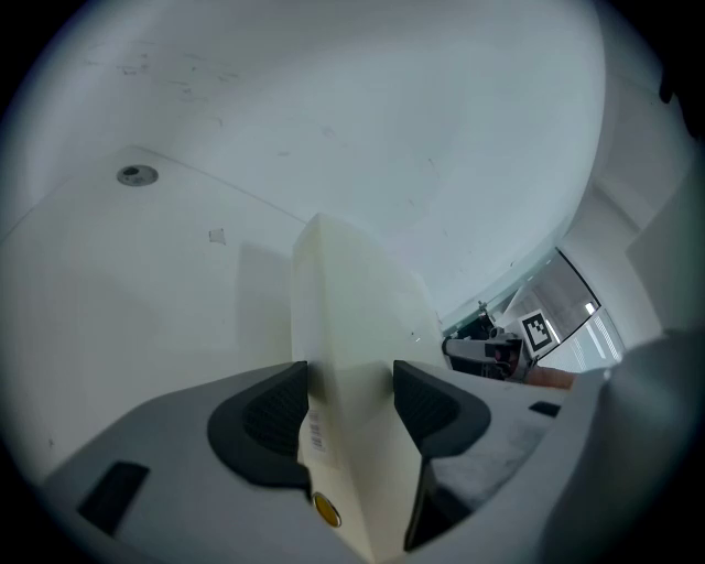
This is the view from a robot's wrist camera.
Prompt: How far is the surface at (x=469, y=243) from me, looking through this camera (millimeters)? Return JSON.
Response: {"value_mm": 651}

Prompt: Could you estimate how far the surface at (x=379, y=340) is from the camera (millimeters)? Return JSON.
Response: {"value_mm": 110}

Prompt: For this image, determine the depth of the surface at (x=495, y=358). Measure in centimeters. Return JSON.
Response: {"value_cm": 17.7}

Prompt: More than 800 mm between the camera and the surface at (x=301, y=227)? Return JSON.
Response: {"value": false}

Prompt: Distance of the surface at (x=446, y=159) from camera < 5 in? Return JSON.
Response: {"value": false}

